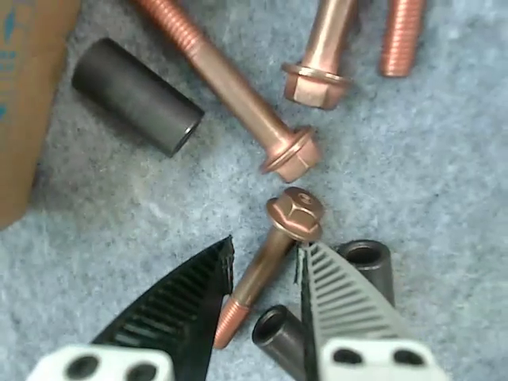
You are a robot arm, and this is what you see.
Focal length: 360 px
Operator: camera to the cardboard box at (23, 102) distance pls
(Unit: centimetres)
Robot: 10 centimetres
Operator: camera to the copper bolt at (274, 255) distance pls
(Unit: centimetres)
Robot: 12 centimetres
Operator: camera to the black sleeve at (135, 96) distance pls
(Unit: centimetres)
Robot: 10 centimetres
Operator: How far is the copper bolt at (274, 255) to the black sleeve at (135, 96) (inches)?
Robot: 3 inches
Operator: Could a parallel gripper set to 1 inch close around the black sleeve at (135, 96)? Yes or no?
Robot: Yes
